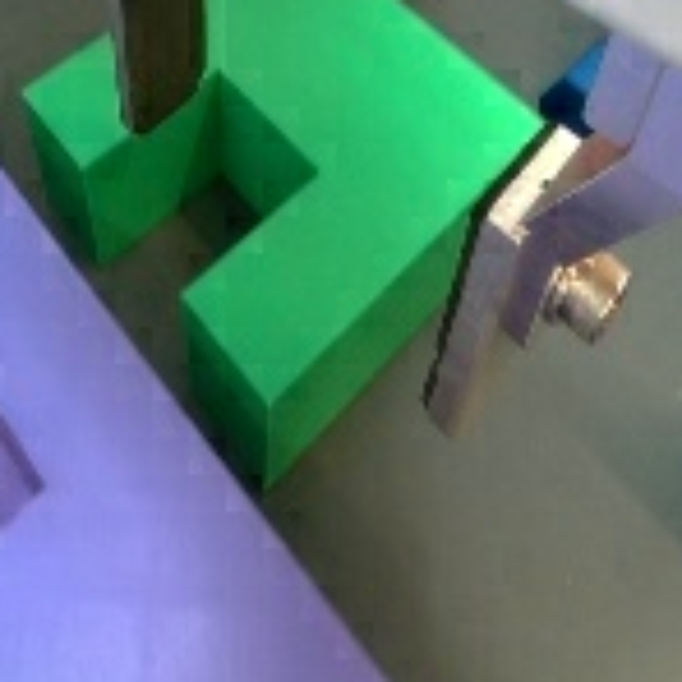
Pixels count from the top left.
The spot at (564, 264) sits 11 cm from the camera.
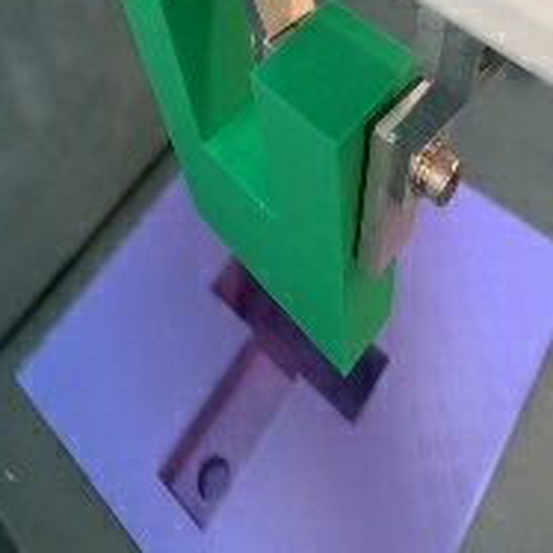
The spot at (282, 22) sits 13 cm from the camera.
